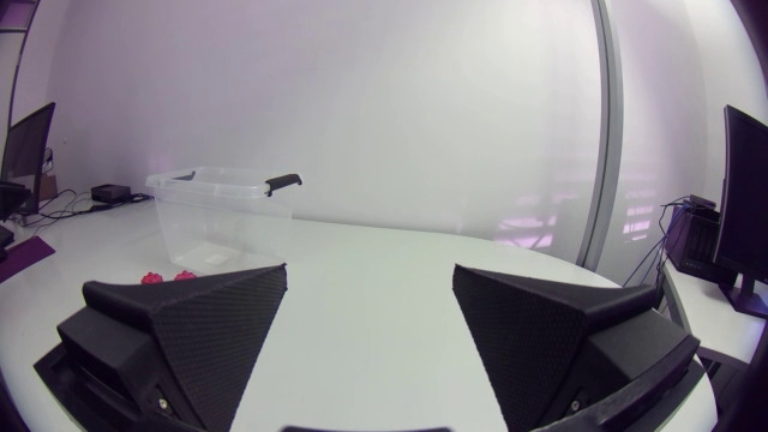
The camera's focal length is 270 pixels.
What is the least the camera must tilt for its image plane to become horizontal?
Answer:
74°
